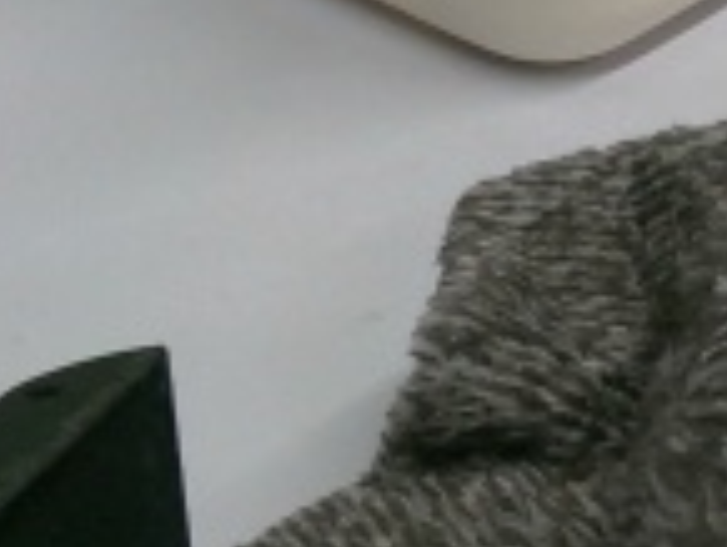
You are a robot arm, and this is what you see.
Q: Work out how far the spot at 62,17 is from the spot at 508,57. Answer in centimeters.
A: 13.5 cm
Q: Which one is closer up, the spot at 248,32 or the spot at 554,403?
A: the spot at 554,403
Q: Is the gap between the camera and the spot at 508,57 smaller than 59 cm?
A: yes
Q: Seen from the camera, which is farther off, the spot at 649,243 or the spot at 714,398?
A: the spot at 649,243
